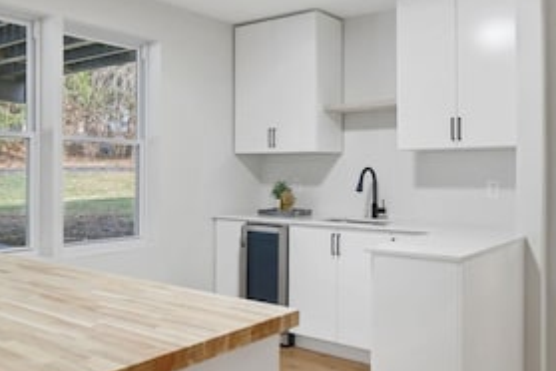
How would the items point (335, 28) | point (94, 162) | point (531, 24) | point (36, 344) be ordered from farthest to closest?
point (335, 28) > point (94, 162) > point (531, 24) > point (36, 344)

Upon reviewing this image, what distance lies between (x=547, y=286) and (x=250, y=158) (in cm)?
253

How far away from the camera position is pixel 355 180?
4.57m

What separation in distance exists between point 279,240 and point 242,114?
3.77 feet

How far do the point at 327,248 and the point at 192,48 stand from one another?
1838 mm

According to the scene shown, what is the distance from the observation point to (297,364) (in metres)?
3.91

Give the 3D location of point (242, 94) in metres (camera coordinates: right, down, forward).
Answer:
(-0.31, -0.75, 4.65)

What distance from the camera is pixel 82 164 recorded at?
371 centimetres

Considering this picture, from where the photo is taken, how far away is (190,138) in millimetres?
4317

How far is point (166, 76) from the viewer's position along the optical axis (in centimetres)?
411

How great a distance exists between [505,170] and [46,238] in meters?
3.00

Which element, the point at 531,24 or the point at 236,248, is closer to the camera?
the point at 531,24

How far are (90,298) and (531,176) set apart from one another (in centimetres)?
265

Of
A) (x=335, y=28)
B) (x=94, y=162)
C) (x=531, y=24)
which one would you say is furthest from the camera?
(x=335, y=28)

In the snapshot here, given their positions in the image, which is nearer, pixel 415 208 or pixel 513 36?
pixel 513 36

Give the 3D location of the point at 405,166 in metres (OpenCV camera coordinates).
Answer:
(0.93, -0.14, 4.31)

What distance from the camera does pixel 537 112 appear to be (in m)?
3.22

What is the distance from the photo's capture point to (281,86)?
4443 millimetres

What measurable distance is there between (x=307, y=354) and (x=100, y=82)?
8.04ft

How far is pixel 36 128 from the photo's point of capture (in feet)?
11.2

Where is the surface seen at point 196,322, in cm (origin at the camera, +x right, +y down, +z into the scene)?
(-17, 28, 116)

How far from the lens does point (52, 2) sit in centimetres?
333

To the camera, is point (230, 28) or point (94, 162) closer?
point (94, 162)
